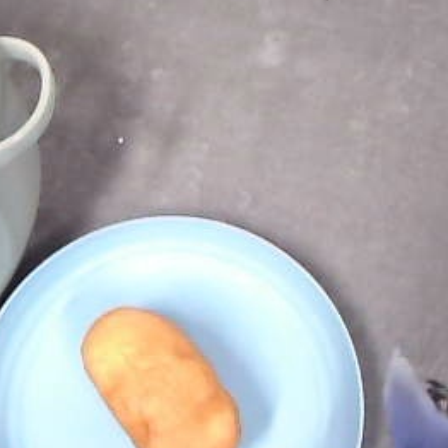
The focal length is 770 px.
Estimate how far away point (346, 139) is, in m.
0.464
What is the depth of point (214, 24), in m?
0.519
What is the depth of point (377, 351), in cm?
40.6
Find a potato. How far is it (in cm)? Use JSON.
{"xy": [165, 392], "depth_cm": 35.5}
